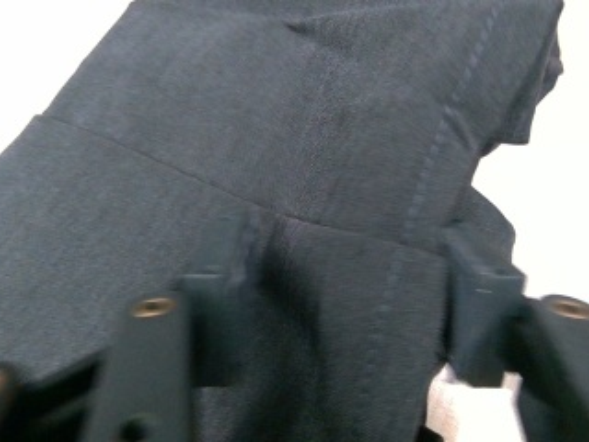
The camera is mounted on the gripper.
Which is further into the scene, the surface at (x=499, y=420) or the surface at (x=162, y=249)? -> the surface at (x=162, y=249)
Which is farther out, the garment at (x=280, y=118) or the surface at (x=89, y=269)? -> the garment at (x=280, y=118)
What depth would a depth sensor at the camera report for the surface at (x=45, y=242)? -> 13.4 cm
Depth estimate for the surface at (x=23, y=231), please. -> 13.9 cm
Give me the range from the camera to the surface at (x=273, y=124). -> 14.4 cm
